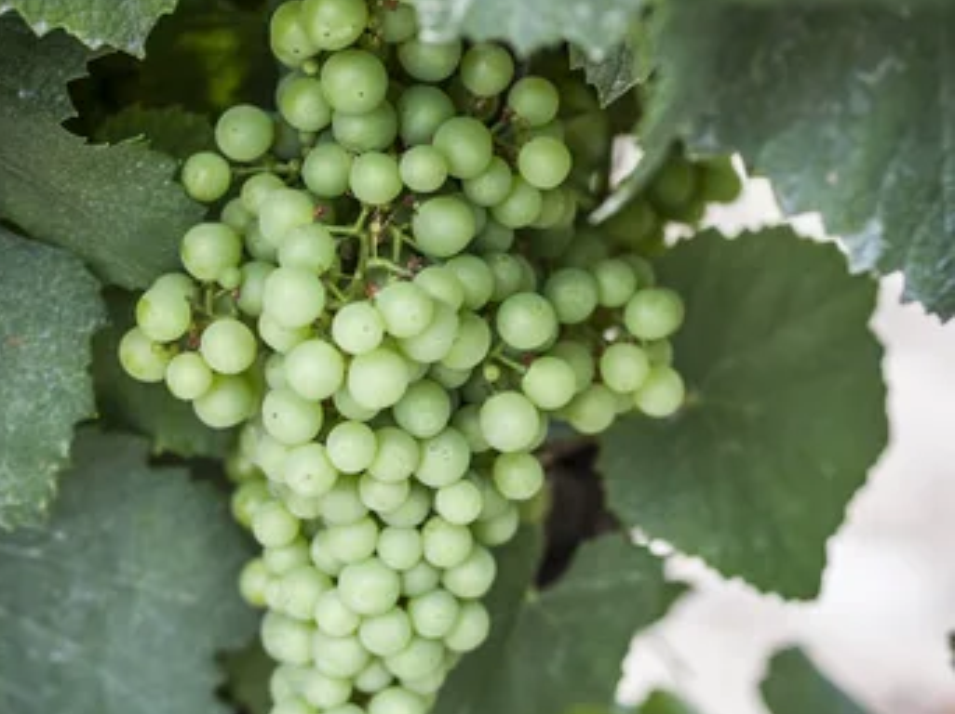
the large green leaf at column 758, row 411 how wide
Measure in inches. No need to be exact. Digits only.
3
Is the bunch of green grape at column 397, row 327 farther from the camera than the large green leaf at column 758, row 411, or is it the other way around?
large green leaf
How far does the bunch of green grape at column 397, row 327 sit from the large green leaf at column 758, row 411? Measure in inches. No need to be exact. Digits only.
5
